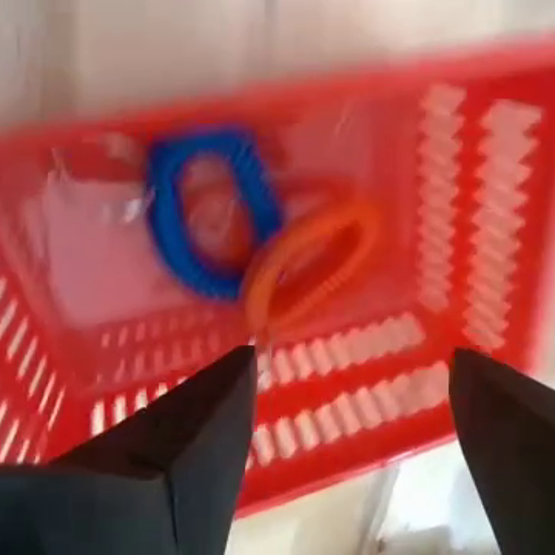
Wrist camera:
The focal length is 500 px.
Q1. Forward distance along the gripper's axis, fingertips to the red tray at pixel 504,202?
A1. 37mm along the approach axis.

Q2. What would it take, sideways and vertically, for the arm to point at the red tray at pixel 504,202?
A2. Go 40mm to the right and 28mm up.

